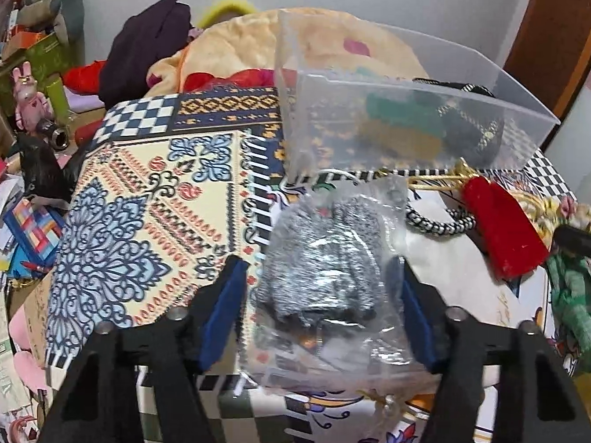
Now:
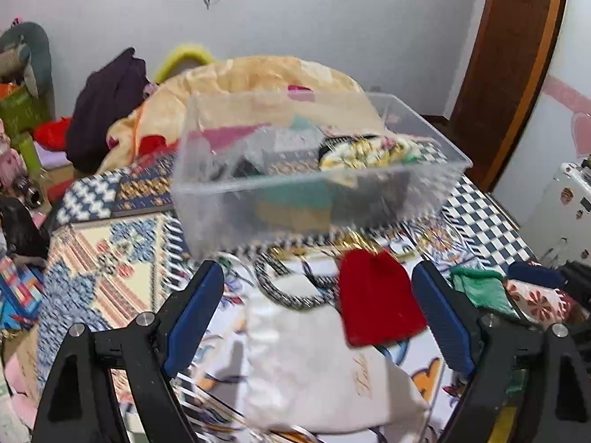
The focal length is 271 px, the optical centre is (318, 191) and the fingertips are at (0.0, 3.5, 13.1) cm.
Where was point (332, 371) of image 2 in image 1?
[478, 310]
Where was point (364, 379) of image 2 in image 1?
[506, 319]
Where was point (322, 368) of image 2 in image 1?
[470, 306]
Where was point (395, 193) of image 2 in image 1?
[496, 135]
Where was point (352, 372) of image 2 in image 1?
[496, 310]
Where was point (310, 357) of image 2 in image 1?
[456, 294]
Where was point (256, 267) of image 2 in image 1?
[385, 186]
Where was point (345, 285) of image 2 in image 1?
[481, 212]
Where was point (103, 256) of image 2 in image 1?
[158, 175]
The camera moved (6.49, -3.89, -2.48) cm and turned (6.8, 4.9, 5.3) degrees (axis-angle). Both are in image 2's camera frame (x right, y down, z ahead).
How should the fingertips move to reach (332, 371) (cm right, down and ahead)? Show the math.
In image 1: (478, 310)
Lens distortion: too large to triangulate
Estimated depth ≈ 12.8 cm
Right of the camera ≈ 0.8 cm
Down from the camera ≈ 10.1 cm
Offset = (right, down, depth) - fingertips = (0.8, 10.1, 12.8) - (0.0, 3.5, 13.1) = (0.8, 6.6, -0.3) cm
Between the fingers? no
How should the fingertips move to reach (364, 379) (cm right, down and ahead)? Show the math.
In image 1: (506, 319)
Lens distortion: too large to triangulate
Estimated depth ≈ 12.5 cm
Right of the camera ≈ 2.6 cm
Down from the camera ≈ 10.6 cm
Offset = (right, down, depth) - fingertips = (2.6, 10.6, 12.5) - (0.0, 3.5, 13.1) = (2.6, 7.1, -0.6) cm
Between the fingers? no
